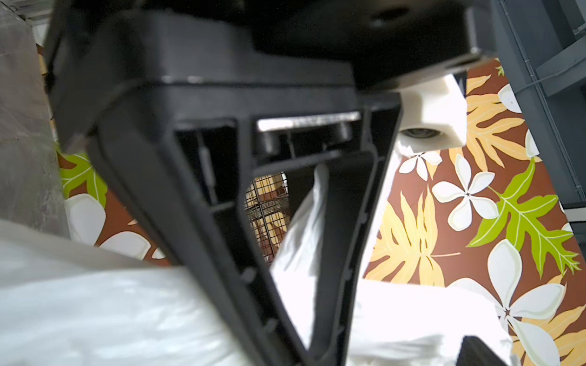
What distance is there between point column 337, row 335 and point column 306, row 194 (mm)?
37 millimetres
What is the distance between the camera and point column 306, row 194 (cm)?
9.3 centimetres
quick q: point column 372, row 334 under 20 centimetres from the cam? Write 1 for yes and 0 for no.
1
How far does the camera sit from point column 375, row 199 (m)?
0.080 metres
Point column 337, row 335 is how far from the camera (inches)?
3.3 inches
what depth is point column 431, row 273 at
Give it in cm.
59.9 centimetres
